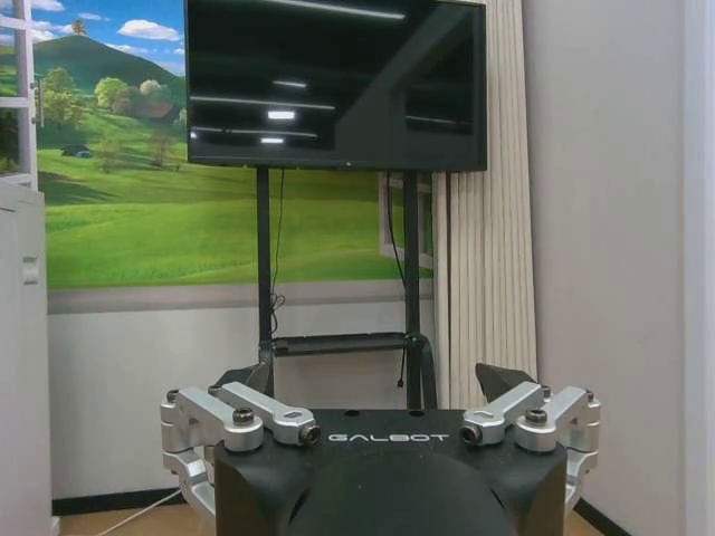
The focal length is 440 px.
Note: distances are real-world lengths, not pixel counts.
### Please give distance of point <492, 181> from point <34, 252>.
Roughly 1.45 meters.

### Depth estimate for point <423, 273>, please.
Roughly 1.69 meters.

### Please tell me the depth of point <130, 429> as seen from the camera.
Roughly 1.52 meters.

